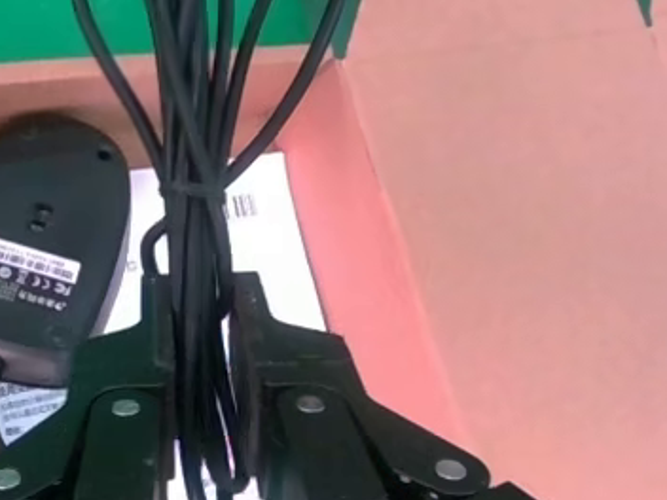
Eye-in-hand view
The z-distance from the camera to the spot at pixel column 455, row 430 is 30.6cm.
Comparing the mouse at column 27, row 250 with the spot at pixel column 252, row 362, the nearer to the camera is the spot at pixel column 252, row 362.
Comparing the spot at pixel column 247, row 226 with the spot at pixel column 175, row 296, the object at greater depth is the spot at pixel column 247, row 226.
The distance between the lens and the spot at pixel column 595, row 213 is 36.5cm.
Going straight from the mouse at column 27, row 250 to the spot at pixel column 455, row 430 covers 16.3cm.
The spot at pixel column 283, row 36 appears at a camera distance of 37.7cm.
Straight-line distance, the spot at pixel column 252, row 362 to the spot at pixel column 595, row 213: 26.9cm.
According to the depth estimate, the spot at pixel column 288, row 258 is 33.9cm from the camera.
